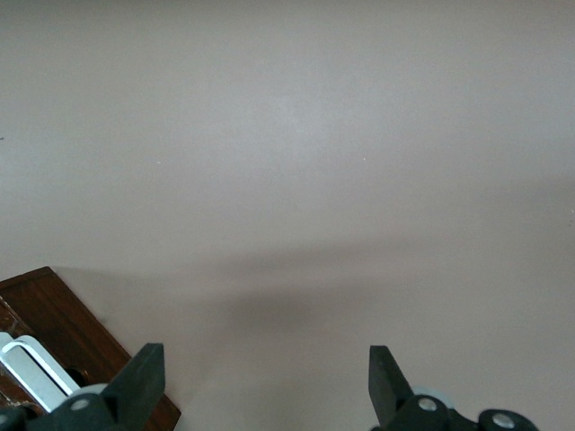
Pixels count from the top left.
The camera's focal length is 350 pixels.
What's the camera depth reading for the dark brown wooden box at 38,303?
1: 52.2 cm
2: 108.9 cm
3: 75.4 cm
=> 1: 52.2 cm
